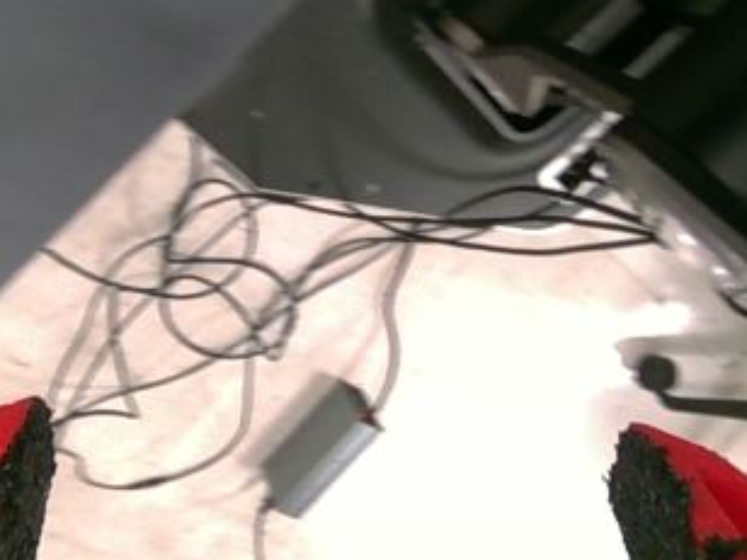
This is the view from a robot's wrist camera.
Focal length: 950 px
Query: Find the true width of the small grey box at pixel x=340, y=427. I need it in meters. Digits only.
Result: 0.10
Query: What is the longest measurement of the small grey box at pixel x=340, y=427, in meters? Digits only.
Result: 0.22
